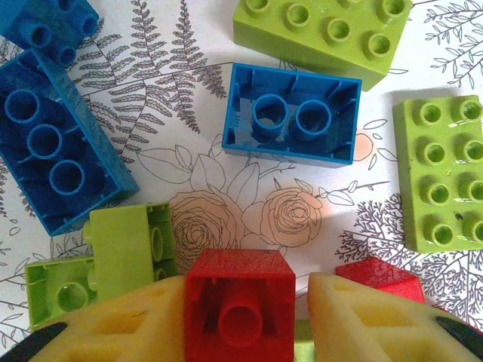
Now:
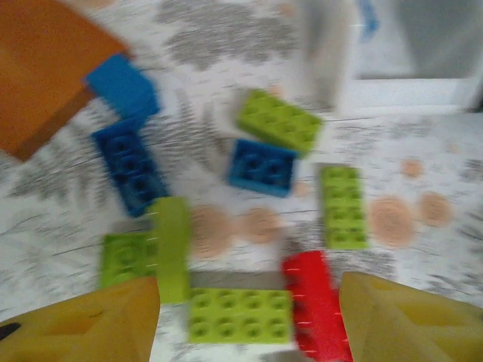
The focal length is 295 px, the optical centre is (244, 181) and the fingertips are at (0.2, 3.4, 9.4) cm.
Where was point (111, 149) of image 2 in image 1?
[14, 112]
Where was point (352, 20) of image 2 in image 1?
out of view
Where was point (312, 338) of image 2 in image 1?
out of view
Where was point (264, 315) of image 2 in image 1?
out of view
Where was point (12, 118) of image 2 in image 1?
out of view
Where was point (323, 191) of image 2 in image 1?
[407, 149]
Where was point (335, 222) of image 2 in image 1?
[430, 206]
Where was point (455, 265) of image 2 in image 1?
out of view
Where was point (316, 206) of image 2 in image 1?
[392, 174]
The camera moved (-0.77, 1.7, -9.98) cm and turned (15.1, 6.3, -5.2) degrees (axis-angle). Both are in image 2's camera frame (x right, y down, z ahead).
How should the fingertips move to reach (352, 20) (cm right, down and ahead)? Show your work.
Match in image 1: out of view, so can't triangulate
Depth ≈ 19.0 cm
Right of the camera ≈ 7.1 cm
Down from the camera ≈ -10.5 cm
Offset = (right, down, depth) - fingertips = (7.1, -10.5, 19.0) - (0.2, 3.4, 9.4) = (6.9, -13.9, 9.6) cm
Would the fingertips close on that exact spot? no
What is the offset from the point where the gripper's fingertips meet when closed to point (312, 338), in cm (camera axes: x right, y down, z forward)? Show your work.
Match in image 1: out of view, so can't triangulate
Depth ≈ 17.3 cm
Right of the camera = (x - centre x) · depth / focal length = (312 - 244) · 17.3 / 295 = 4.0 cm
Down from the camera = (y - centre y) · depth / focal length = (338 - 181) · 17.3 / 295 = 9.2 cm
Offset = (right, down, depth) - fingertips = (4.0, 9.2, 17.3) - (0.2, 3.4, 9.4) = (3.8, 5.8, 7.9) cm
Would the fingertips close on that exact spot? no
